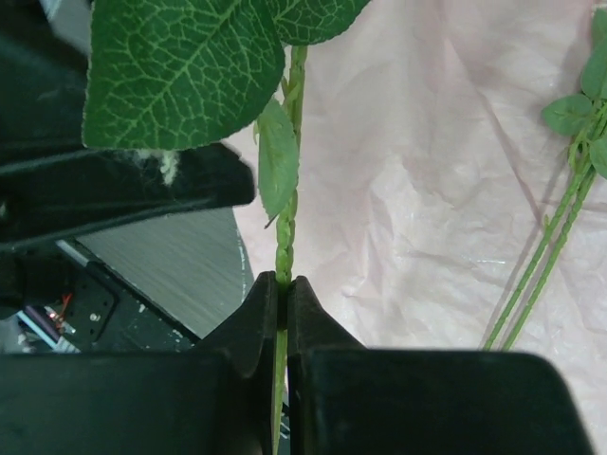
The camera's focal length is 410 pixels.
Of the surface at (98, 210) and the surface at (371, 198), the one farther from the camera is the surface at (371, 198).
The z-distance from the camera to the surface at (584, 329) is 0.34 meters.
From the lens, the surface at (29, 31) is about 0.09 meters away.
Depth-wise, the surface at (415, 231) exceeds the surface at (379, 390) by 0.35 meters.
The distance between the lens and the surface at (503, 276) is 0.36 meters.
The segment joining the surface at (98, 210) and the surface at (503, 276) has a length of 0.34 meters.
